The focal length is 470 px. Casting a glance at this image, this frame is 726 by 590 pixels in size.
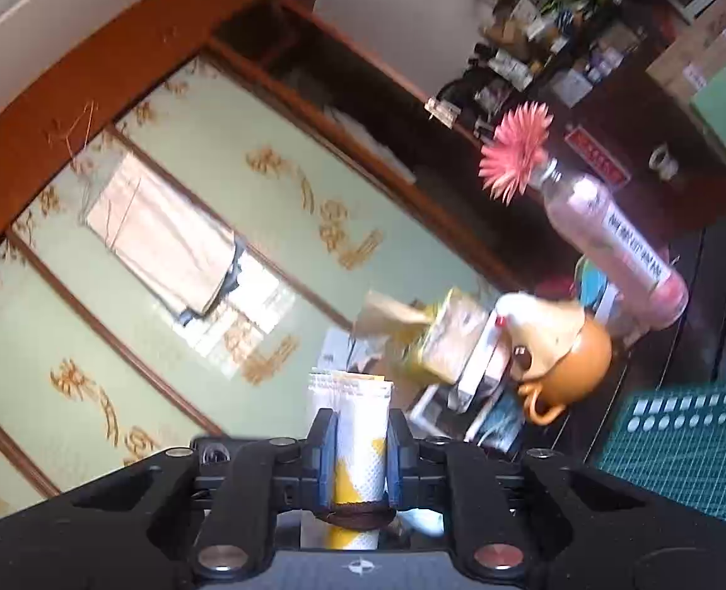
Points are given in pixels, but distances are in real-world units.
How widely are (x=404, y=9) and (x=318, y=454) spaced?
9.422 feet

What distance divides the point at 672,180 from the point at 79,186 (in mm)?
2557

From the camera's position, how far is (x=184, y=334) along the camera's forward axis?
5.847 feet

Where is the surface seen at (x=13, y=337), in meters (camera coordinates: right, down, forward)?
(-1.467, 0.164, 1.561)

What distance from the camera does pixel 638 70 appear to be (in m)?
1.507

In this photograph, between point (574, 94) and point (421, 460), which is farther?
point (574, 94)

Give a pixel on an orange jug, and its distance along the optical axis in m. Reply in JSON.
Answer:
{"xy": [559, 356], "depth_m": 0.443}

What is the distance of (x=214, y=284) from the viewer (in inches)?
71.67

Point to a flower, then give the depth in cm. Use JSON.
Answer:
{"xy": [516, 151], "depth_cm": 42.1}

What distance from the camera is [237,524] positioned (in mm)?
63

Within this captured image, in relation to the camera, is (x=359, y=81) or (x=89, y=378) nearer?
(x=89, y=378)

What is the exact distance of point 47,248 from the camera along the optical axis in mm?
1673

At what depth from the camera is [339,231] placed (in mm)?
2088

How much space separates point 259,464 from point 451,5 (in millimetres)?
2685

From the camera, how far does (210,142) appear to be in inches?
79.43

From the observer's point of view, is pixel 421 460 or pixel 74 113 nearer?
pixel 421 460

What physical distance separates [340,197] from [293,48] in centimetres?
133.1

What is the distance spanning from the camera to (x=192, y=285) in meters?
1.799

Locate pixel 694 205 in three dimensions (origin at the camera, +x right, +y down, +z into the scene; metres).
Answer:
(1.197, -0.334, 1.362)

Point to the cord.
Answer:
(354, 517)
